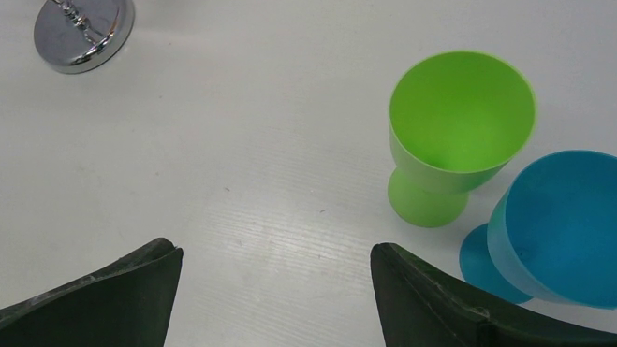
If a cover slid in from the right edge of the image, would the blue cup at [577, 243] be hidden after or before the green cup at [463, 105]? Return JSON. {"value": "before"}
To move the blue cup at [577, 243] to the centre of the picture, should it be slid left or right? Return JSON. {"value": "left"}
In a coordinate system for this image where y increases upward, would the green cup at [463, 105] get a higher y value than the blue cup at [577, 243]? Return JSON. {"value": "yes"}
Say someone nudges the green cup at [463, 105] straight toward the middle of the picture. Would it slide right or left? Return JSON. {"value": "left"}
